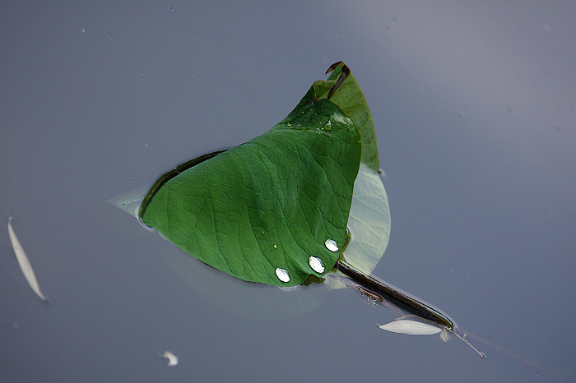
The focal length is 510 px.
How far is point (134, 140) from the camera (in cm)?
31.9
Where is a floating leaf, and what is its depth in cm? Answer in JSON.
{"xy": [267, 197], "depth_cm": 26.1}
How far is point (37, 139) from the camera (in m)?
0.308
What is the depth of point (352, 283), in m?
0.308
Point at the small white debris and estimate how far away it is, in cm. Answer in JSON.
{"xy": [24, 261], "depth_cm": 27.2}
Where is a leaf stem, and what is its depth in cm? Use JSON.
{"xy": [395, 295], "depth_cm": 30.7}
